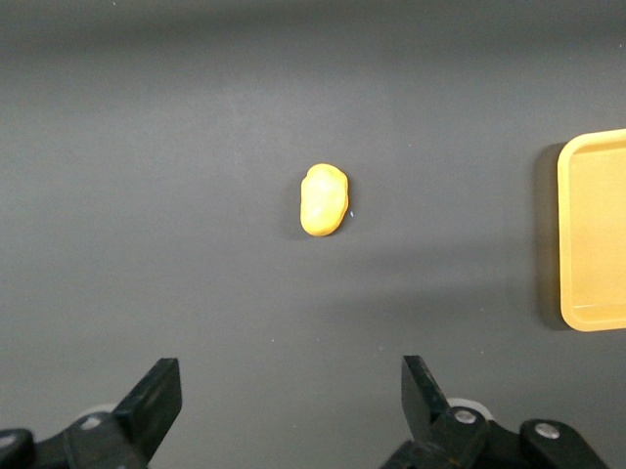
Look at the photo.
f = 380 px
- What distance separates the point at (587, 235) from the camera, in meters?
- Roughly 0.507m.
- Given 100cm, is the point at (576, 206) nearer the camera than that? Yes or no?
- yes
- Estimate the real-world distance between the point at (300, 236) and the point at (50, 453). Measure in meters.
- Around 0.439m.
